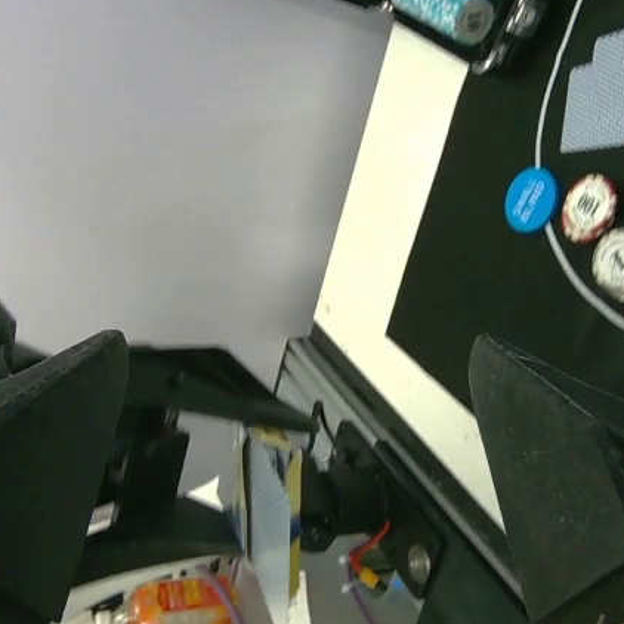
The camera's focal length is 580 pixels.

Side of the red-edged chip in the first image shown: right.
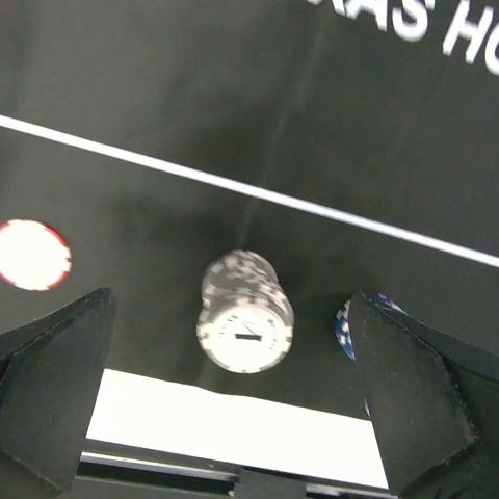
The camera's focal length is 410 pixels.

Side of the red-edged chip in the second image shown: left.
